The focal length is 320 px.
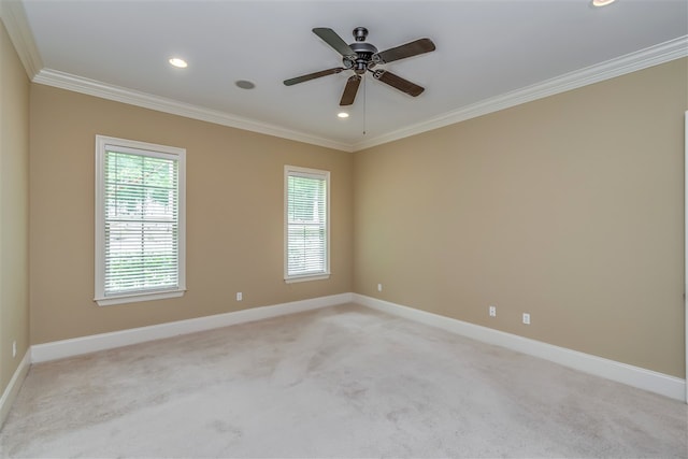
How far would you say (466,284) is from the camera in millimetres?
4188

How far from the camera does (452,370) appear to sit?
314 centimetres

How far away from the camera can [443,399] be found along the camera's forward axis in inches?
103

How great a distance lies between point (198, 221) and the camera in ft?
14.0

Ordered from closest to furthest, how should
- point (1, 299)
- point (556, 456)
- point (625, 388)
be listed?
point (556, 456)
point (1, 299)
point (625, 388)

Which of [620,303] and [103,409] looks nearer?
[103,409]

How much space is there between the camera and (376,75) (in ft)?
8.27

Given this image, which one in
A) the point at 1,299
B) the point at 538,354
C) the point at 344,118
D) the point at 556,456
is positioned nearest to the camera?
the point at 556,456

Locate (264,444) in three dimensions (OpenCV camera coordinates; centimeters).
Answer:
(-50, 136, 205)

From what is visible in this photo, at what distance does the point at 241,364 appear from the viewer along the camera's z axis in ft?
10.6

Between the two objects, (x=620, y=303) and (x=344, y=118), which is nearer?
(x=620, y=303)

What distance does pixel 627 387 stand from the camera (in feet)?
9.22

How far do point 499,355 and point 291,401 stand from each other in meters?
2.31

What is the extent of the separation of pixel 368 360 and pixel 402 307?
1.80m

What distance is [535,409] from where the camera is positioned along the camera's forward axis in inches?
96.8

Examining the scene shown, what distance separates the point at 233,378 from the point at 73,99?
11.0 ft

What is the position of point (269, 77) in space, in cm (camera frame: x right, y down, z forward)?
(-77, -157, 334)

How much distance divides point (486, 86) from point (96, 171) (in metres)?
4.35

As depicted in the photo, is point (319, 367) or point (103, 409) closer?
point (103, 409)

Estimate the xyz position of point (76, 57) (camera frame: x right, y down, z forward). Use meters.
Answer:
(-2.45, -1.58, 2.96)

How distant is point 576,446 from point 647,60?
10.3 ft

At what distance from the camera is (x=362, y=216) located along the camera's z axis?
19.1 feet

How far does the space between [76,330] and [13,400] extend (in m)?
1.04
